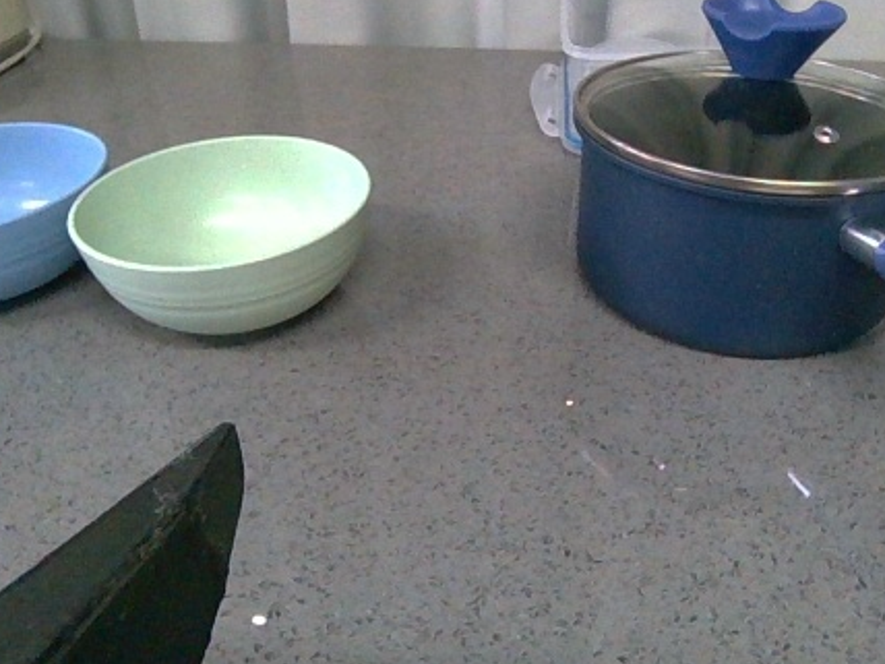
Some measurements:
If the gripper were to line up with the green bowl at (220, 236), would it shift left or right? left
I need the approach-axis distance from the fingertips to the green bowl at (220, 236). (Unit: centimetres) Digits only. 31.4
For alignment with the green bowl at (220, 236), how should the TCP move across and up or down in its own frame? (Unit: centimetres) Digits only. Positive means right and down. (-16.0, 14.0)
